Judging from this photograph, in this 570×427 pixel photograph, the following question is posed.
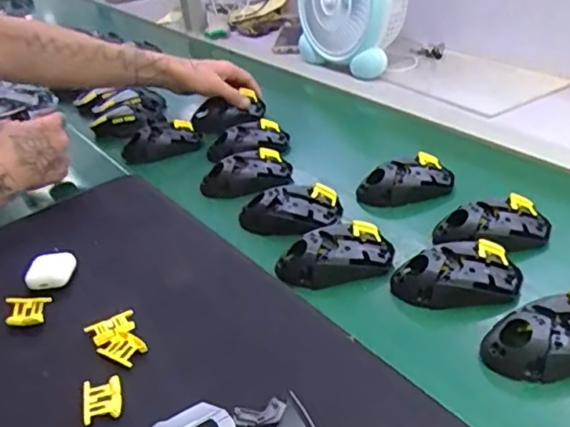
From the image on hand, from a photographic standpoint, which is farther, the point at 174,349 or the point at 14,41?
the point at 14,41

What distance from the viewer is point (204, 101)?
3.264 feet

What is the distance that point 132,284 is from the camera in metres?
0.587

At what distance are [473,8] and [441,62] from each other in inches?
6.48

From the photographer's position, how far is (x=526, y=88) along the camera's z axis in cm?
102.0

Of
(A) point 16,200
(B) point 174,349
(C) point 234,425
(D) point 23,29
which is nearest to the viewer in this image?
(C) point 234,425

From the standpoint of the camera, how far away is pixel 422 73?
1120mm

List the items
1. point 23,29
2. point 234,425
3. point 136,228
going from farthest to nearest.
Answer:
1. point 23,29
2. point 136,228
3. point 234,425

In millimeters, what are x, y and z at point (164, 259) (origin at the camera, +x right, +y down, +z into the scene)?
(-122, 47, 603)

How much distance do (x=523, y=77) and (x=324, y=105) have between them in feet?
1.212

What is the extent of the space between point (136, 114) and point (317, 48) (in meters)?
0.416

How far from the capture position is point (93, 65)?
0.914 meters

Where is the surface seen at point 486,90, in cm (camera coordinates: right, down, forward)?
(36.6, -22.3, 105.6)

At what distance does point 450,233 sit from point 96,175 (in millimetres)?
523

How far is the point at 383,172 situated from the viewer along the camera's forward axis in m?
0.702

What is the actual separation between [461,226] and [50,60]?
64.8 centimetres

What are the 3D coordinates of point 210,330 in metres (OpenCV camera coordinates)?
(-0.065, 0.103, 0.518)

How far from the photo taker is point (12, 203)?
736mm

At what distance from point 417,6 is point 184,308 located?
40.83 inches

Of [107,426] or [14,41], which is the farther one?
[14,41]

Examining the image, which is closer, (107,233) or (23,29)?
(107,233)

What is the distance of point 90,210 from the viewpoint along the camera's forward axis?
2.456 feet

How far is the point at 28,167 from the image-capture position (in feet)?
2.474
